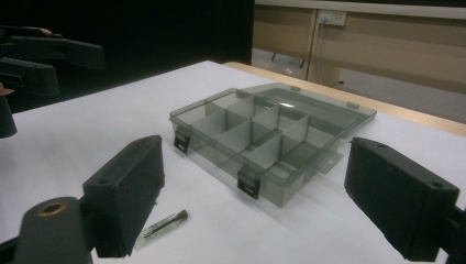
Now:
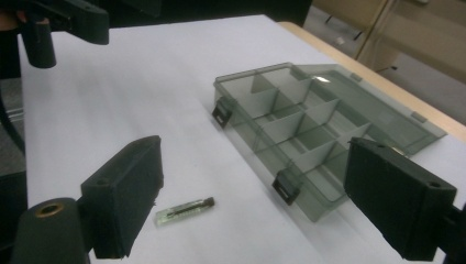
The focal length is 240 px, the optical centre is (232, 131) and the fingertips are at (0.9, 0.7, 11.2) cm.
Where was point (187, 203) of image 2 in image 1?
[162, 220]
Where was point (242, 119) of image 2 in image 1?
[200, 140]
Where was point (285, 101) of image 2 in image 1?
[236, 118]
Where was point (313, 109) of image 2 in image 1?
[259, 117]
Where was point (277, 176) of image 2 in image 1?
[238, 176]
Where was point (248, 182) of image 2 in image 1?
[216, 190]
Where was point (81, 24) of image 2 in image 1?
[32, 80]
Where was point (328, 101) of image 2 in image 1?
[269, 108]
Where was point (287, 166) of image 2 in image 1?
[244, 164]
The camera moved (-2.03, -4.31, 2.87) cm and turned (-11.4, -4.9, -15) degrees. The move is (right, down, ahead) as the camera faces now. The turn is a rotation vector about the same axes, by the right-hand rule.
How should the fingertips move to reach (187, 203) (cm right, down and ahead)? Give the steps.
Match in image 1: (162, 220)
Lens distortion: small
Corrected for the turn = (162, 220) rotated by (11.4, 4.9, 15) degrees = (173, 151)
Shift in y = 151 − 203 = -52 px
Pixels from centre = 151 − 131 = 20 px
Depth = (focal length × move down − pixels from centre × move ahead) / shift = (240 × (-4.31) − 20 × 2.87) / (-52) = (-1034.4 − 57.4) / (-52) = -1091.8 / (-52) = 21.0 cm
Right of the camera = (x − centre x) × depth / focal length = (187 − 232) × 21.0 / 240 = -3.9 cm
Down from the camera = (y − centre y) × depth / focal length = (203 − 131) × 21.0 / 240 = 6.3 cm
Offset = (right, down, depth) − fingertips = (-3.9, 6.3, 21.0) − (0.9, 0.7, 11.2) = (-4.8, 5.6, 9.8) cm
Between the fingers? no
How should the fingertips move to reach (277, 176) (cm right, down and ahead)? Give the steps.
Match in image 1: (238, 176)
Lens distortion: small
Corrected for the turn = (238, 176) rotated by (11.4, 4.9, 15) degrees = (253, 131)
Shift in y = 131 − 176 = -45 px
Pixels from centre = 131 − 131 = 0 px
Depth = (focal length × move down − pixels from centre × move ahead) / shift = (240 × (-4.31) − 0 × 2.87) / (-45) = (-1034.4 − 0) / (-45) = -1034.4 / (-45) = 23.0 cm
Right of the camera = (x − centre x) × depth / focal length = (277 − 232) × 23.0 / 240 = 4.3 cm
Down from the camera = (y − centre y) × depth / focal length = (176 − 131) × 23.0 / 240 = 4.3 cm
Offset = (right, down, depth) − fingertips = (4.3, 4.3, 23.0) − (0.9, 0.7, 11.2) = (3.4, 3.6, 11.8) cm
Between the fingers? no
